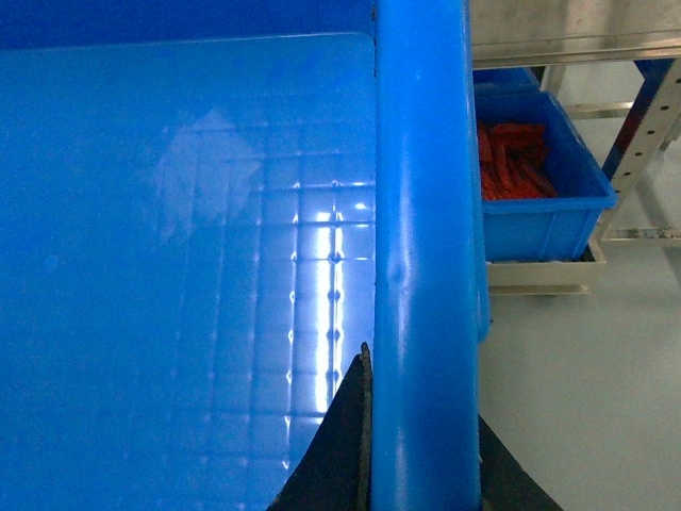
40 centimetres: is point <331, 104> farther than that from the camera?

no

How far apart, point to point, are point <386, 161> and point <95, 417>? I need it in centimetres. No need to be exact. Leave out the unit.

23

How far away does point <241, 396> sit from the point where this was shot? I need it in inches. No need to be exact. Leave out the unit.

9

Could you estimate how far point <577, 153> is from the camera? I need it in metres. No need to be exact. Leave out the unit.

0.91

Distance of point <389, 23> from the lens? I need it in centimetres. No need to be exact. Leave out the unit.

8

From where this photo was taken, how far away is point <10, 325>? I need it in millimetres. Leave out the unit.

241

